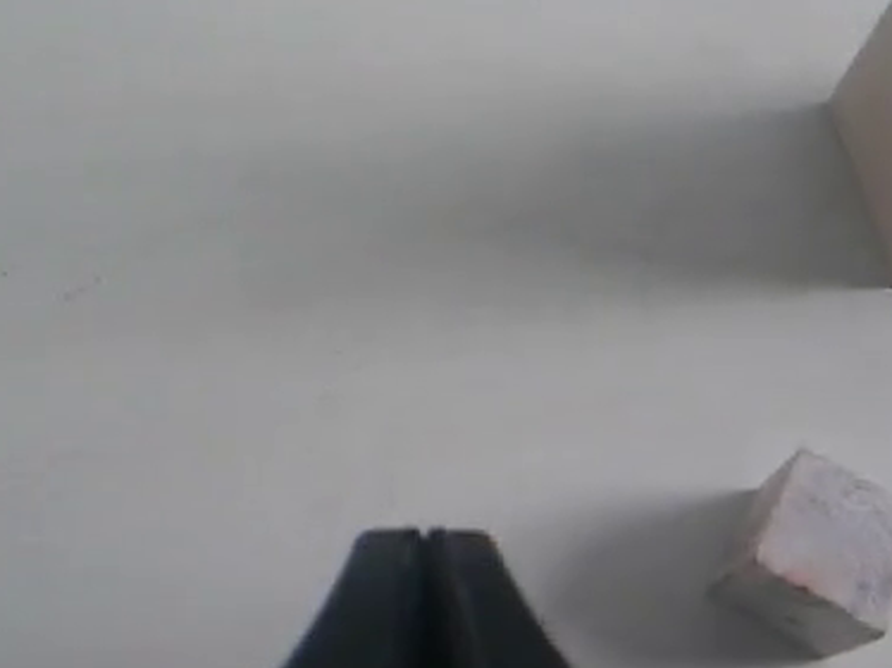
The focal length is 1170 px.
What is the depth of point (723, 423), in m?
0.38
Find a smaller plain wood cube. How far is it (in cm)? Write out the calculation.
Position in the image: (821, 554)
Edges: (785, 635), (863, 479)
Apparent size = √((863 - 785)² + (635 - 479)²) = 174 px
Actual size ≈ 5.2 cm
Distance from the camera = focal length · actual size / apparent size = 1170 · 5.2 / 174 = 35.0 cm
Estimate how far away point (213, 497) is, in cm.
35.5
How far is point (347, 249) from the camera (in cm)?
39.8
